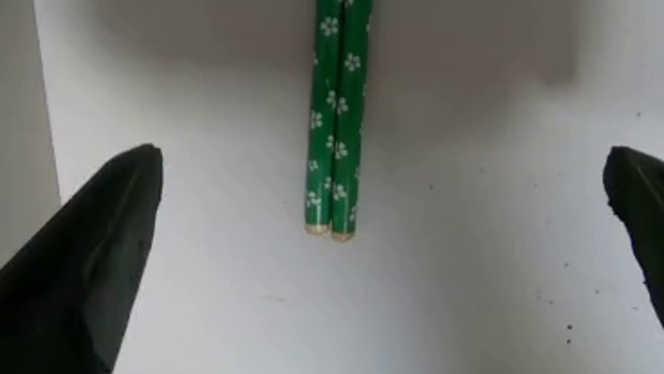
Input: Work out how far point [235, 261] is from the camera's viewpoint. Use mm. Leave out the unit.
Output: 174
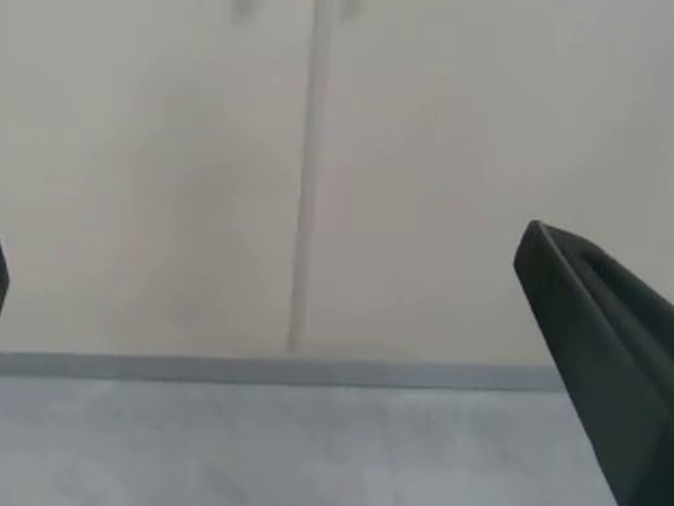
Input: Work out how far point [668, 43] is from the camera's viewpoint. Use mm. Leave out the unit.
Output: 603
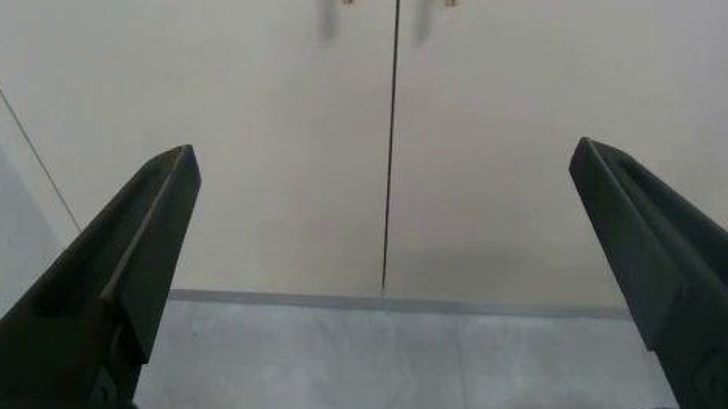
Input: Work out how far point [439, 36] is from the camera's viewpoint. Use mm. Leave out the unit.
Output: 438
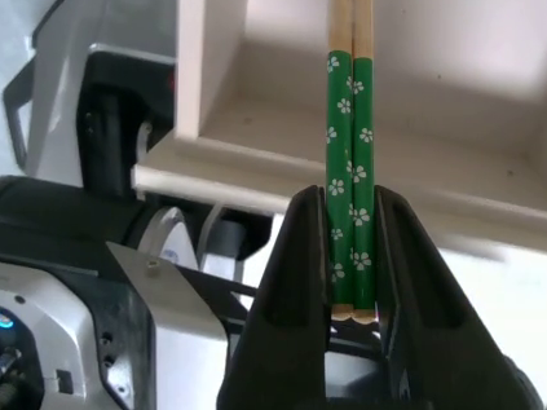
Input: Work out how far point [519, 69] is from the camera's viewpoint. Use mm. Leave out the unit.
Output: 401
